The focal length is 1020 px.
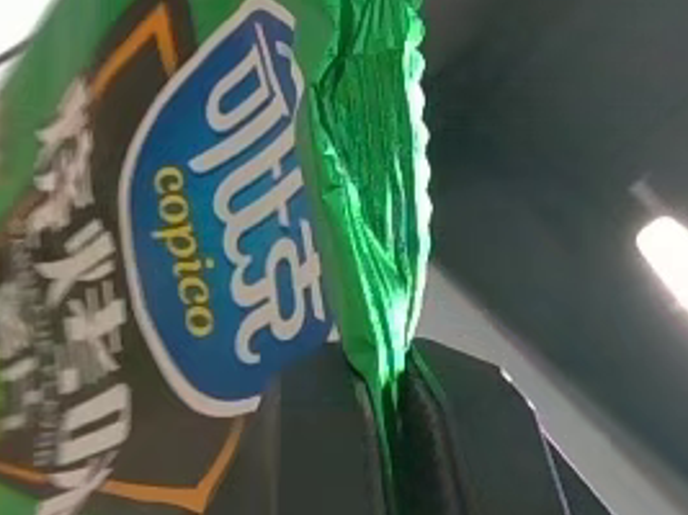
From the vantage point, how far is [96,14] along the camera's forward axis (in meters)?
0.144

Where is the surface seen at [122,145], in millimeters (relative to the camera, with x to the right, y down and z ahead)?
(-30, -15, 134)

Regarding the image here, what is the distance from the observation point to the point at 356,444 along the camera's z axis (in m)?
0.075

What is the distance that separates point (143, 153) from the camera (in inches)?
5.13

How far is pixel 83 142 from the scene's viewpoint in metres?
0.142

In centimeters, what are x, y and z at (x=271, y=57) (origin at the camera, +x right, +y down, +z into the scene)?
(-0.8, -2.2, 11.2)

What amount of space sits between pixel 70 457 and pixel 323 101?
0.205 ft

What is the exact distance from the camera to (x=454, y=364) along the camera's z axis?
0.282 feet

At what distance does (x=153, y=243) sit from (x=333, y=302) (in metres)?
0.040

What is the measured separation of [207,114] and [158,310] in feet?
0.081

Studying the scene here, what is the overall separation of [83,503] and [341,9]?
0.229 ft

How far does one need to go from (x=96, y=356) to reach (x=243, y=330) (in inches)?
1.17

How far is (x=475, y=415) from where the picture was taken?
7.9 cm

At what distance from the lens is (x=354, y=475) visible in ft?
0.236

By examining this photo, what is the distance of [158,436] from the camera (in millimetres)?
120

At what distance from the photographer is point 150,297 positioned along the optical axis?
126 mm

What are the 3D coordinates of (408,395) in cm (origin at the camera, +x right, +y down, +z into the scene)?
(0.5, 1.2, 8.6)
